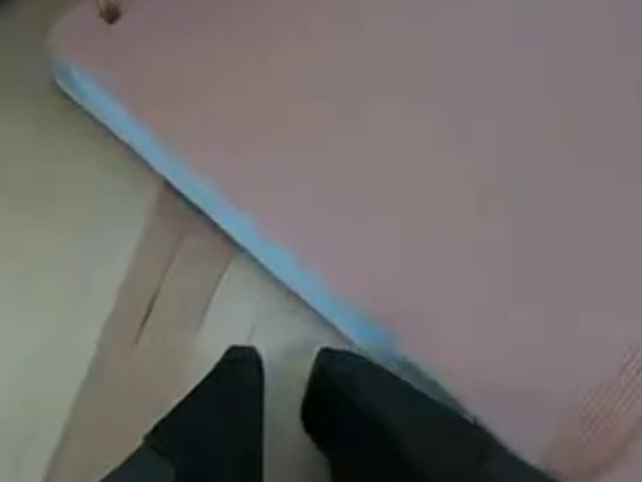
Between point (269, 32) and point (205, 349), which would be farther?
point (269, 32)

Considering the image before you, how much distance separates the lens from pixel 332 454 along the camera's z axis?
0.096m

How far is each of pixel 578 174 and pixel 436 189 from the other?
2.3 centimetres

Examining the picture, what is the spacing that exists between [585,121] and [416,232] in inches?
1.35

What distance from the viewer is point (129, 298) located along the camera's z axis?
0.102 metres

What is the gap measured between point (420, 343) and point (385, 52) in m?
0.049

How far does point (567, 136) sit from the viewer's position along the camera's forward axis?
0.120m

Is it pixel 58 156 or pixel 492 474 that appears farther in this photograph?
pixel 58 156

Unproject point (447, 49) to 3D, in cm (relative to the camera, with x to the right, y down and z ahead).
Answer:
(2.1, -3.2, 12.4)

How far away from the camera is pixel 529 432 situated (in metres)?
0.102

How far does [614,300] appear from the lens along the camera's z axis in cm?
11.1

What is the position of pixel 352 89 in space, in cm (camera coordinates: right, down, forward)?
(0.5, -2.5, 12.0)

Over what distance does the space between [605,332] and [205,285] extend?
5.8 centimetres

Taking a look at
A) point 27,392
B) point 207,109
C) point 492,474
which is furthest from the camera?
point 207,109

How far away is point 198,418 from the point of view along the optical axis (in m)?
0.078

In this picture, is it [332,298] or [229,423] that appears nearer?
[229,423]

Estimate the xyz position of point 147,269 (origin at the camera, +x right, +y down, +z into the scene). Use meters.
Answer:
(-0.026, 0.004, 0.104)

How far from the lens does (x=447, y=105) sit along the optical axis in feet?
0.395

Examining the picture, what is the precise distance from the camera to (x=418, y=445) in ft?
0.245

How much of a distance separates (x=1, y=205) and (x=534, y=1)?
9.5 cm

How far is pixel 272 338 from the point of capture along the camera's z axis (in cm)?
10.3

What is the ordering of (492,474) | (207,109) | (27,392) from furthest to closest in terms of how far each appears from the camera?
(207,109), (27,392), (492,474)

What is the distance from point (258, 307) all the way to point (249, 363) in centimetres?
1.1
